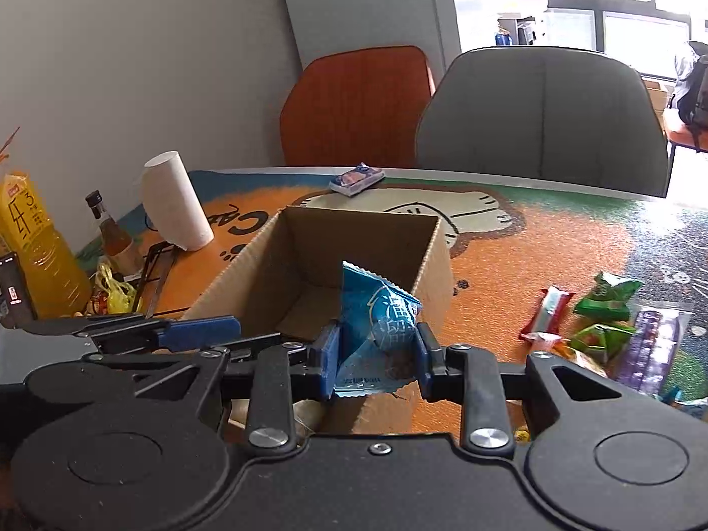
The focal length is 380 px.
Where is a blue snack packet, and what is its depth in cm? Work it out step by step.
Position in the image: (378, 315)
Opposite edges: (375, 393), (382, 278)
Apparent span = sqrt((382 - 375)^2 + (393 - 278)^2) = 115 px
Real span: about 4.4 cm
Distance from the camera = focal length * real span / apparent span = 380 * 4.4 / 115 = 14.5 cm
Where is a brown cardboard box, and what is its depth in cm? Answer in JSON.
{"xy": [283, 280], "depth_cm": 35.8}
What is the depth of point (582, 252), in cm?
37.4
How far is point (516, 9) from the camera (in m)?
1.492
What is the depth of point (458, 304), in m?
0.351
